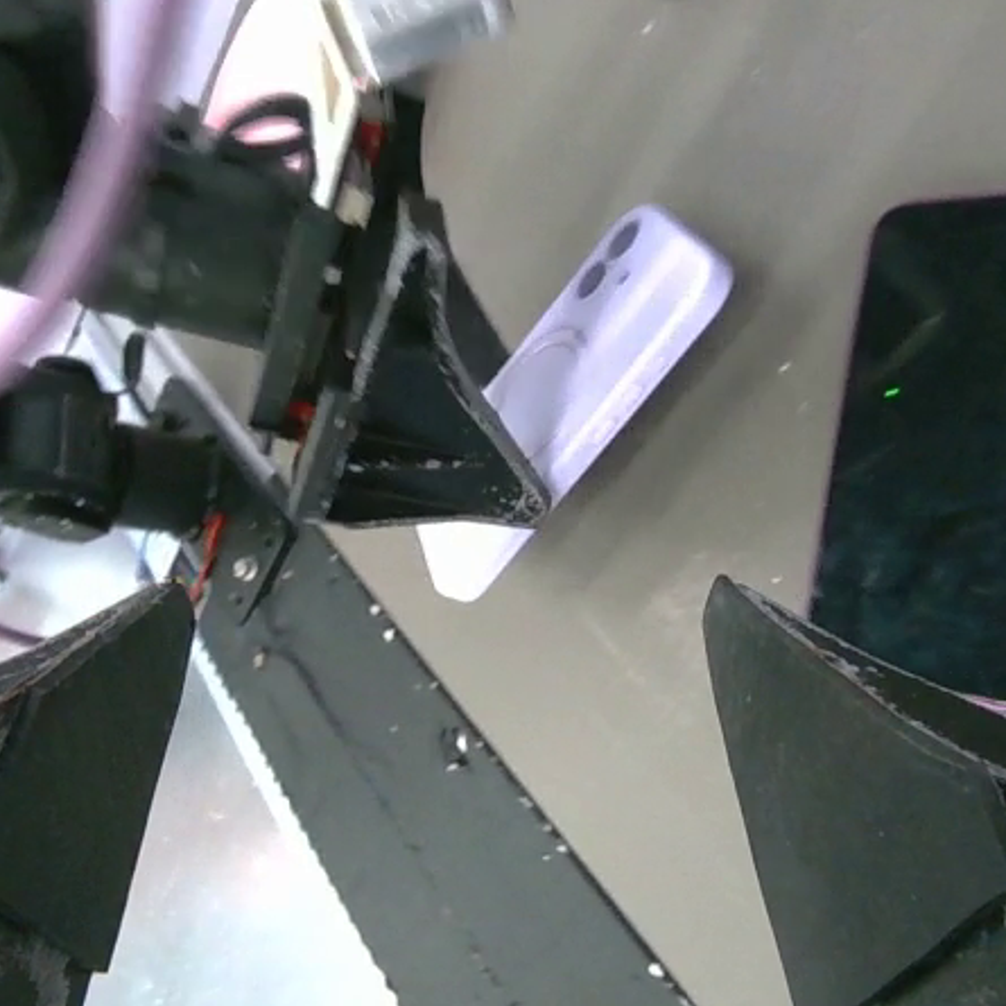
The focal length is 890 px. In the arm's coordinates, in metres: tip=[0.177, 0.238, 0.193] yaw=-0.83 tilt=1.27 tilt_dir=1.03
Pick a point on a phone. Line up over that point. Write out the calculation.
Phone: pixel (995, 295)
Going straight down, the gripper lands at: (842, 665)
Error right in the image ≈ 0.061 m
Error up in the image ≈ 0.100 m
Image right, in the arm's axes = (cos(yaw), sin(yaw)) = (cos(-0.83), sin(-0.83)) = (0.675, -0.738)
Image up, in the arm's axes = (-sin(yaw), cos(yaw)) = (0.738, 0.675)
Move = error right × image right + error up × image up = 0.061 × (0.675, -0.738) + 0.100 × (0.738, 0.675) = (0.115, 0.022) m
New position = tip + move = (0.177, 0.238) + (0.115, 0.022) = (0.292, 0.260) m
Length of the move = √(0.115² + 0.022²) = 0.117 m
Lined up before the move (within 0.02 m)? 0.117 ≥ 0.02, so no
